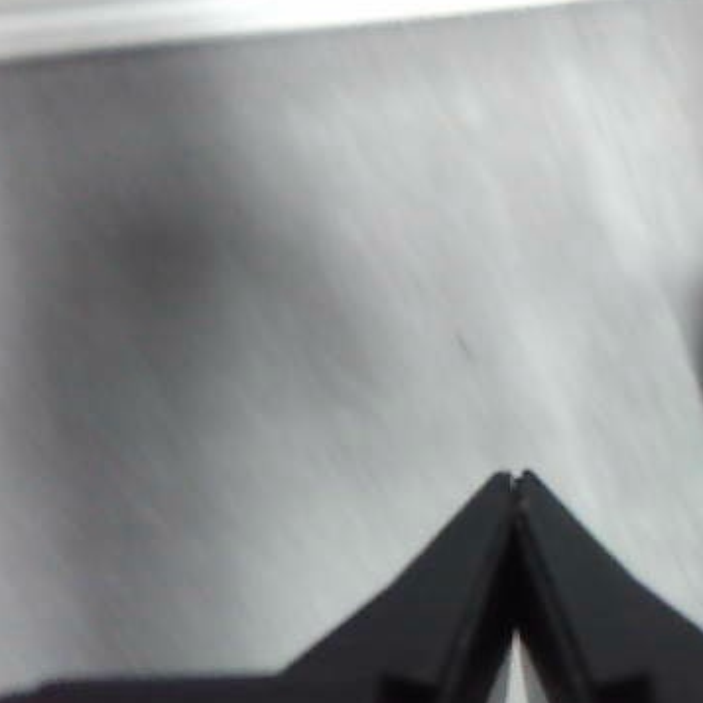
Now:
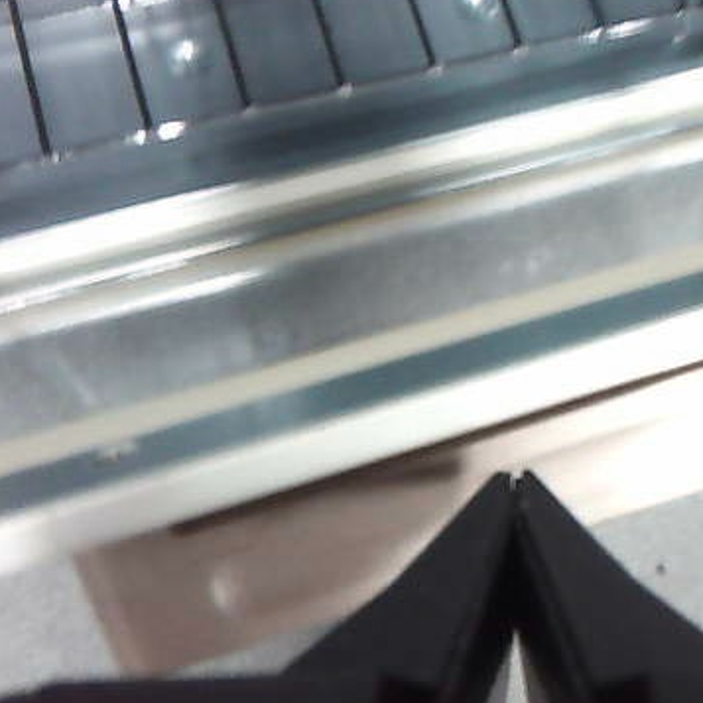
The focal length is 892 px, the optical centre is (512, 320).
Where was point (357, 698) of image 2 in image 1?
on the gripper
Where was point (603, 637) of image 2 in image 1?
on the gripper
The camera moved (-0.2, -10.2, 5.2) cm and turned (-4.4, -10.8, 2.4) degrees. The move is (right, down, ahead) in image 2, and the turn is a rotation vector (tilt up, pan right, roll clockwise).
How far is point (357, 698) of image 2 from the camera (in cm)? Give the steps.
Match in image 1: it moves with the camera, so can't triangulate
Depth by eye ≈ 5.6 cm
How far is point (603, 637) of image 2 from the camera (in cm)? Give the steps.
Match in image 1: it moves with the camera, so can't triangulate
Depth by eye ≈ 8.4 cm
